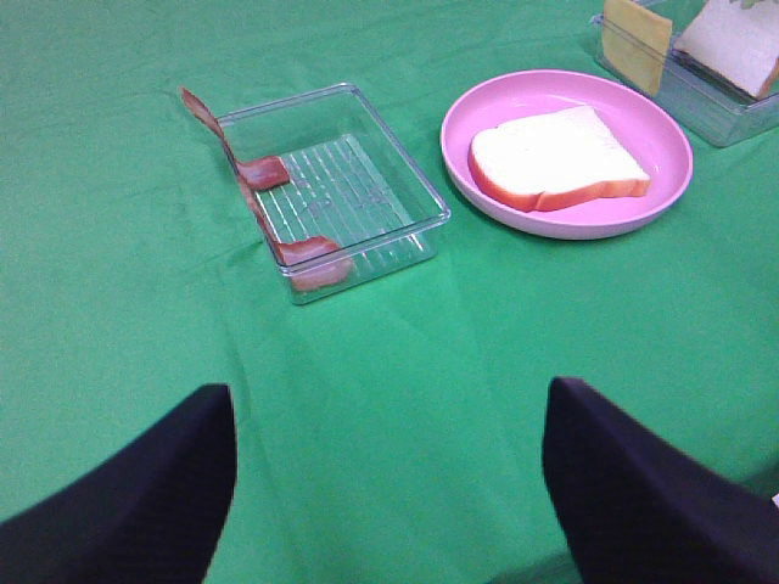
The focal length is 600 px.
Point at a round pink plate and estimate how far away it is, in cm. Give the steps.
Location: (655, 140)
Edge pixels: (443, 154), (691, 154)
Apparent span = 691 - 443 = 248 px
Real span ~ 20.7 cm
Distance = focal length * real span / apparent span = 600 * 20.7 / 248 = 50.1 cm
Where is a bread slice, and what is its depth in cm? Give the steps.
Location: (555, 161)
Edge pixels: (472, 173), (623, 148)
Apparent span = sqrt((623 - 472)**2 + (173 - 148)**2) = 153 px
Real span ~ 13.2 cm
Distance = focal length * real span / apparent span = 600 * 13.2 / 153 = 51.8 cm
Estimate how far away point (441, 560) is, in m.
0.33
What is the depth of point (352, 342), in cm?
42.1
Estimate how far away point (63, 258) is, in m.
0.47
